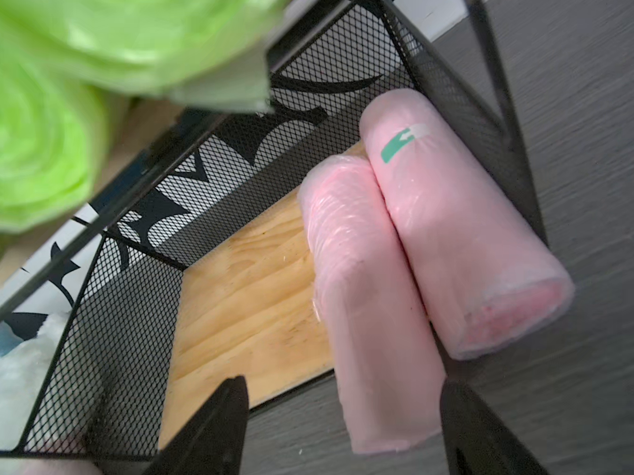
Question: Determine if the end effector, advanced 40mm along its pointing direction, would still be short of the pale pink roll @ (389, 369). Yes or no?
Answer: No

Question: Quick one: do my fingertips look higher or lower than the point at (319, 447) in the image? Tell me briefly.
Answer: In the image, the fingertips appear higher than the point at (319, 447).

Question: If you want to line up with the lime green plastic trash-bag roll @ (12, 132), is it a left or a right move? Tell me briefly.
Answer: Relative to the gripper, the lime green plastic trash-bag roll @ (12, 132) is on the left.

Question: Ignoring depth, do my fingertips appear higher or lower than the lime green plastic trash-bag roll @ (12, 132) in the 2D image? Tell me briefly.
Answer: In the 2D image, the fingertips appear lower than the lime green plastic trash-bag roll @ (12, 132).

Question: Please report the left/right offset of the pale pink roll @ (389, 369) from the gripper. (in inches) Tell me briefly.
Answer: The side-to-side move that centers the gripper on the pale pink roll @ (389, 369) is 0.6in right.

